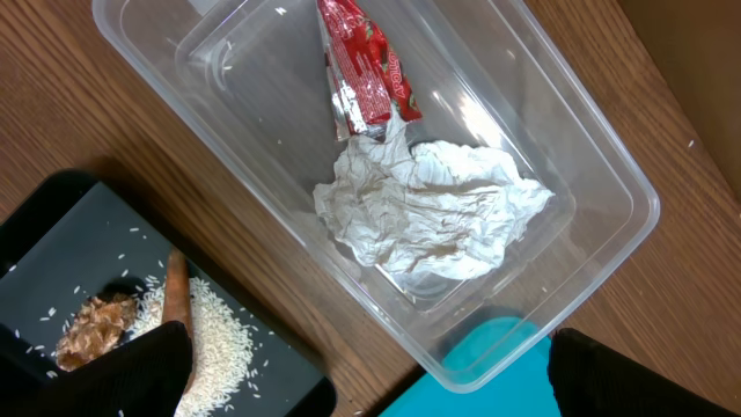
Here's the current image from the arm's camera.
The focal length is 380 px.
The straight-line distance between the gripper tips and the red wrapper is 0.216 m.
